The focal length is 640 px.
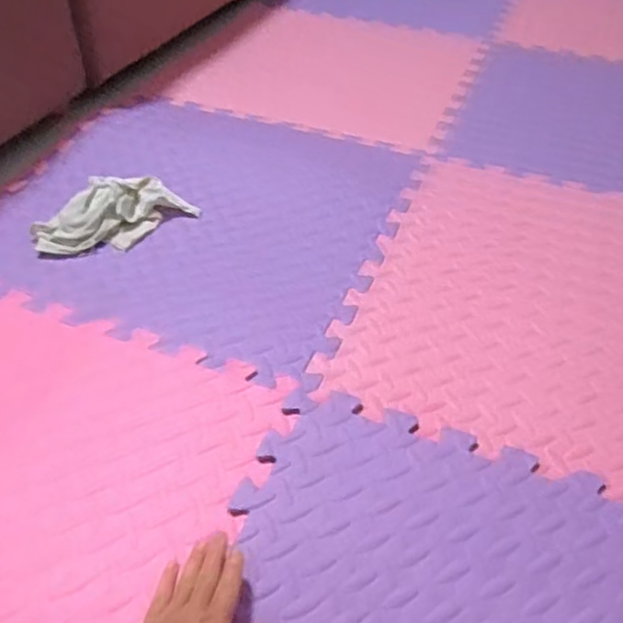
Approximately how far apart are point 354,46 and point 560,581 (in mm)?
1283

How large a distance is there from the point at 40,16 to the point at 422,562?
105.5 centimetres

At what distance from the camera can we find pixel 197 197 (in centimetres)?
101.4

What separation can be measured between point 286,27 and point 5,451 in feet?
4.12

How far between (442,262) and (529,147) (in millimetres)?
391

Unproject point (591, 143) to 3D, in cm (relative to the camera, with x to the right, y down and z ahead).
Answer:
(51.5, -30.9, 117.5)

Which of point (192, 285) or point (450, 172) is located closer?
point (192, 285)

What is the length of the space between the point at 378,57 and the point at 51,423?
1.13m

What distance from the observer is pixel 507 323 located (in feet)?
2.70

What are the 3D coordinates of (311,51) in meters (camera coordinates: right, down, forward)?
(-0.001, -0.601, 1.478)

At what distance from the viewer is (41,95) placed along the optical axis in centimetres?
114.6

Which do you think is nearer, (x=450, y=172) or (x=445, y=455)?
(x=445, y=455)

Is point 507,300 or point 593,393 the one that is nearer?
point 593,393

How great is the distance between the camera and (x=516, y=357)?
0.78m

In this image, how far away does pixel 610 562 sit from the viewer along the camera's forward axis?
59.1 cm

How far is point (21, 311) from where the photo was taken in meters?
0.83

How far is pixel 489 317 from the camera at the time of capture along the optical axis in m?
0.83

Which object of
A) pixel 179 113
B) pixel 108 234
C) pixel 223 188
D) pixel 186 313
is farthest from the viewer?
pixel 179 113

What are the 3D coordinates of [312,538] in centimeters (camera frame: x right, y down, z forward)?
(0.1, 21.3, 60.0)

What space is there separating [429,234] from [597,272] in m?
0.24

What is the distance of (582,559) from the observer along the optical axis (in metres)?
0.59

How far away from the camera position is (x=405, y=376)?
75.5 cm

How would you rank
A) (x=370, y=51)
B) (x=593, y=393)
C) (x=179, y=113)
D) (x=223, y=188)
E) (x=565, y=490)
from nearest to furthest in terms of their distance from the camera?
(x=565, y=490), (x=593, y=393), (x=223, y=188), (x=179, y=113), (x=370, y=51)
